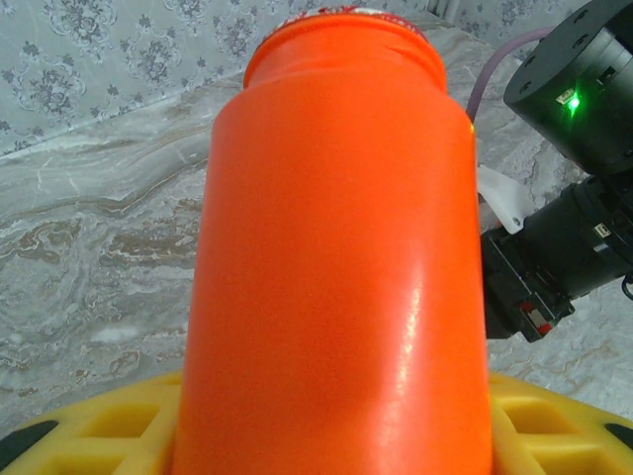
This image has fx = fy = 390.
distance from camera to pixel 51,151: 41 cm.
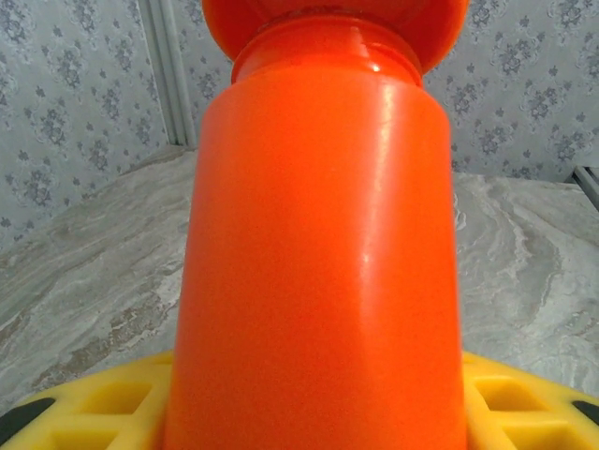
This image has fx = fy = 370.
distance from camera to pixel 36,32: 46 cm.
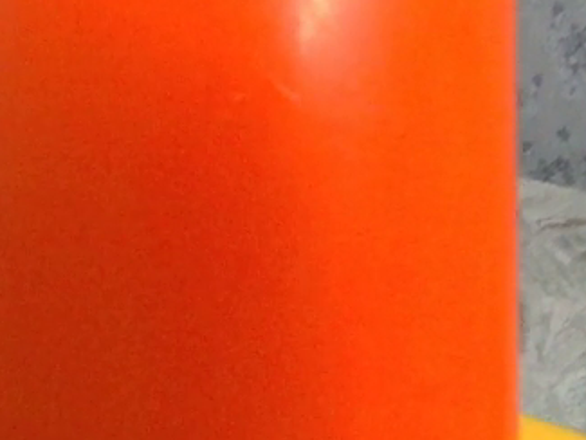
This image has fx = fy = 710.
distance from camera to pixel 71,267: 5 cm.
